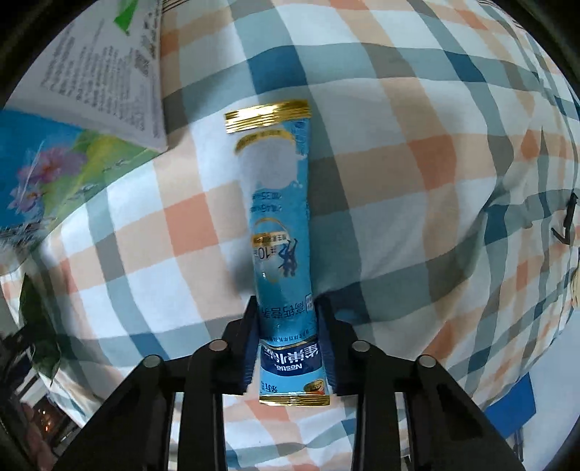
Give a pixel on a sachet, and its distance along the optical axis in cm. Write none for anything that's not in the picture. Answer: (279, 217), 9.5 centimetres
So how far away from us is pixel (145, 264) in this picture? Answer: 11.5 centimetres.
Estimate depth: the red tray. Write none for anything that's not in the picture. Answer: none
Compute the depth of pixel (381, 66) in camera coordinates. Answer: 9.0 centimetres.
